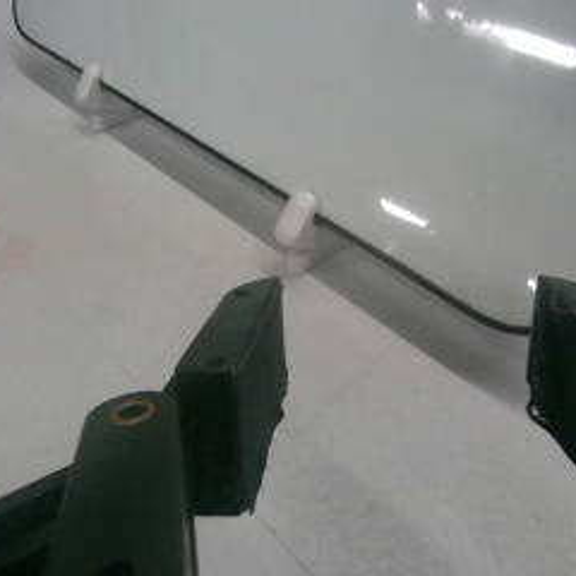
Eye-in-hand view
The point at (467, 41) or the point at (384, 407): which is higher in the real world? point at (467, 41)
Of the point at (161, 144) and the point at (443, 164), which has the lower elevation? point at (161, 144)
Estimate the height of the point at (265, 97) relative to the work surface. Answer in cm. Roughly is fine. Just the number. 5
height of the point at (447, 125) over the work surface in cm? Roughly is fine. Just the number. 7
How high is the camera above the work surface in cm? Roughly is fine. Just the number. 16
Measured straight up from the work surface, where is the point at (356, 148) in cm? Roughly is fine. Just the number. 5
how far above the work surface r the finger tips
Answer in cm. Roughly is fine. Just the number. 7
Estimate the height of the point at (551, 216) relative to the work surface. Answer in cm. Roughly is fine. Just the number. 6
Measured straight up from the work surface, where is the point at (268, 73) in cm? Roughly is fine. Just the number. 6
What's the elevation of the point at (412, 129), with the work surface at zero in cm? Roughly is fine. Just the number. 6
